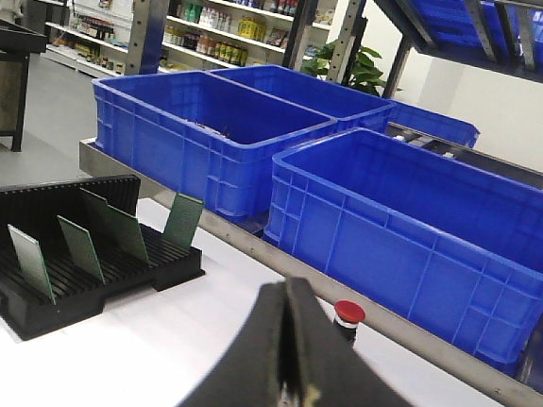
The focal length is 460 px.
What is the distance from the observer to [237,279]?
723 millimetres

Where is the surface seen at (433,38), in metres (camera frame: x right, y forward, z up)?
(0.816, 2.317, 0.830)

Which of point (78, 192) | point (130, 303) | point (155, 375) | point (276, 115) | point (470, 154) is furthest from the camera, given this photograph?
point (470, 154)

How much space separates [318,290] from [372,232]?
0.139 m

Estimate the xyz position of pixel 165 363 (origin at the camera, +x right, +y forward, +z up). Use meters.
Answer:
(-0.115, 0.517, -0.174)

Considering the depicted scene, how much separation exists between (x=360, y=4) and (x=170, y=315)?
5.635ft

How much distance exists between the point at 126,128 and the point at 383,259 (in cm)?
57.2

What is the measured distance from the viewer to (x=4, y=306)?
0.518 meters

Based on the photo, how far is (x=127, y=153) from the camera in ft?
3.140

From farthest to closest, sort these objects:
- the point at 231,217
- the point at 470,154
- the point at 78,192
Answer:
the point at 470,154 > the point at 231,217 > the point at 78,192

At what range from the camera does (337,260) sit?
71.6cm

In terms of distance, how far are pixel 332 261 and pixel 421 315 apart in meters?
0.148

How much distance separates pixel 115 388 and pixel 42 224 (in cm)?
28.0

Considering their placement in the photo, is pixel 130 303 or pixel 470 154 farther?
pixel 470 154

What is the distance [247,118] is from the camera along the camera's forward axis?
3.781 ft

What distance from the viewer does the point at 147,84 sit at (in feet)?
3.525

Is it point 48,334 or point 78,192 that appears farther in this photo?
point 78,192

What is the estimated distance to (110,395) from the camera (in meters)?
0.459

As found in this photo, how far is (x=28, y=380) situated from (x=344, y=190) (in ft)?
1.454

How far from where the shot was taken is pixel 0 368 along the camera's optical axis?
0.455 m

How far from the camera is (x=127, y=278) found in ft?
1.941

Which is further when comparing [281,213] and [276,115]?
[276,115]

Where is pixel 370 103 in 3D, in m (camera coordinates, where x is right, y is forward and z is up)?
(0.273, 1.273, 0.276)
